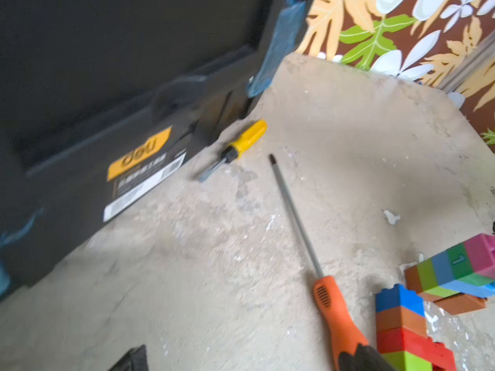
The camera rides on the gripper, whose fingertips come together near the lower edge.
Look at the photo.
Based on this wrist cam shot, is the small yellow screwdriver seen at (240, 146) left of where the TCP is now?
Yes
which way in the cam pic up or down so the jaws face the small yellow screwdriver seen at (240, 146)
up
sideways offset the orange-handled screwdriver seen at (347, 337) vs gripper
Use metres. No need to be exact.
right by 0.08
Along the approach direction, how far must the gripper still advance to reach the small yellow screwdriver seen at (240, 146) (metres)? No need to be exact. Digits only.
0.22
